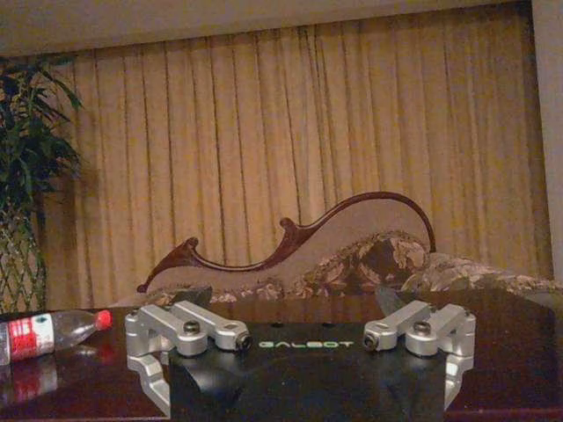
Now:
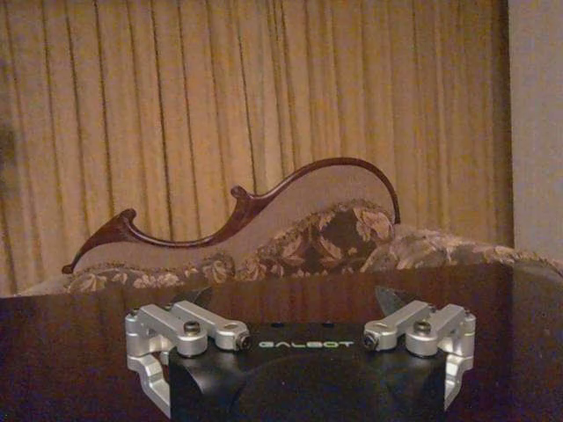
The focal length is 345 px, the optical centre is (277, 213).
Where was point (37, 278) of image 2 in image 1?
[111, 295]
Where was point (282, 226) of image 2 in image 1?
[326, 254]
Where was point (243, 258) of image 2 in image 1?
[291, 281]
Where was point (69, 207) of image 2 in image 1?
[138, 235]
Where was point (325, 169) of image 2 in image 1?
[364, 202]
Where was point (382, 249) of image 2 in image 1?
[416, 275]
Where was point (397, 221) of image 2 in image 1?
[432, 251]
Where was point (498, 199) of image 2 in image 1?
[537, 228]
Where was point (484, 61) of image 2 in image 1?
[516, 97]
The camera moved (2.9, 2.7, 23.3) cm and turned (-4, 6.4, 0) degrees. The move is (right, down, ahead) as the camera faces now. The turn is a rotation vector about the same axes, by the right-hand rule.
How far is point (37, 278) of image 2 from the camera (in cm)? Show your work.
Match in image 1: (111, 295)
Lens distortion: small
Without the rotation = (111, 295) rotated by (4, -6.4, 0) degrees = (64, 274)
Parallax in x = 64 − 37 = 27 px
Pixels from centre = 64 − 277 = -213 px
Depth = (focal length × move right − pixels from centre × move ahead) ÷ parallax = (345 × 2.9 − (-213) × 23.3) ÷ 27 = (1000.5 − (-4962.9)) ÷ 27 = 5963.4 ÷ 27 = 220.9 cm
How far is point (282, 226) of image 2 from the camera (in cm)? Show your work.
Match in image 1: (326, 254)
Lens distortion: small
Without the rotation = (326, 254) rotated by (4, -6.4, 0) degrees = (287, 229)
Parallax in x = 287 − 282 = 5 px, too small to triangulate
Depth ≈ 163.3 cm
